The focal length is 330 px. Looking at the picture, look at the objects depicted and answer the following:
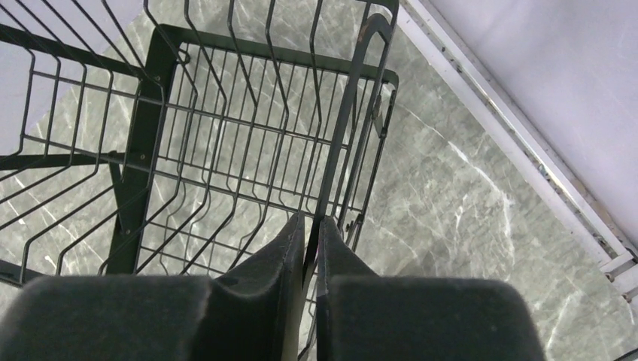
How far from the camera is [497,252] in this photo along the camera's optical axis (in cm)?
38.3

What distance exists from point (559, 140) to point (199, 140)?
0.445 meters

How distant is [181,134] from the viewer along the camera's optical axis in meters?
0.440

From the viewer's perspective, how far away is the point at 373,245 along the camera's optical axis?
0.407 meters

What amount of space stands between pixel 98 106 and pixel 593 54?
573 mm

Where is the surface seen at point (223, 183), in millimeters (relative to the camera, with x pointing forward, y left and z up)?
(427, 133, -5)

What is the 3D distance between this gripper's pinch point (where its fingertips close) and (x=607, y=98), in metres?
0.277

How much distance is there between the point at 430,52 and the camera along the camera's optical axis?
0.387 metres

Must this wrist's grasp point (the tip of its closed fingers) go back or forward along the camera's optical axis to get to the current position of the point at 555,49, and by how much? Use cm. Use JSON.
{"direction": "forward", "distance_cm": 12.7}

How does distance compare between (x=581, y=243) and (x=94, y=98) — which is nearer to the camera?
(x=581, y=243)

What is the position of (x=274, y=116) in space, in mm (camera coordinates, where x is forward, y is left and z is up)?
(415, 64, 79)

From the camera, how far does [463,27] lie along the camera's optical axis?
0.383 meters

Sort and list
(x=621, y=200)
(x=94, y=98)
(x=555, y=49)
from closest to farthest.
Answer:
(x=555, y=49), (x=621, y=200), (x=94, y=98)

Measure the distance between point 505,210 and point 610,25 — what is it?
214 millimetres

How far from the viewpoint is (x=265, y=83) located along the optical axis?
1.349ft

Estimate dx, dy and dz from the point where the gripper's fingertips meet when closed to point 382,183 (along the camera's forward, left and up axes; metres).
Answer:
(0.251, -0.076, 0.013)

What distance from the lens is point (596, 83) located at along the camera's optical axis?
26.3cm

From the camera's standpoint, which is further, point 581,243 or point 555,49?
point 581,243

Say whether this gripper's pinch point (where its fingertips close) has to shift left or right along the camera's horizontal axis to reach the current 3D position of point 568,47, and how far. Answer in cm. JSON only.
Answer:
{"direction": "right", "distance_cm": 20.4}

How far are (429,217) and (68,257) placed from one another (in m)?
0.529

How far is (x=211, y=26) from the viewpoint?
42.5cm

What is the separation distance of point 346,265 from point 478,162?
346 mm

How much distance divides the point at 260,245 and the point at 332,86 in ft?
0.716

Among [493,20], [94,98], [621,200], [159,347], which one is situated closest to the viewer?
[159,347]

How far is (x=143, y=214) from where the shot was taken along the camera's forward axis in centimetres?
42.4

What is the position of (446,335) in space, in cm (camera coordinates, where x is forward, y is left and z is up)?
(3.0, -1.1, -1.4)
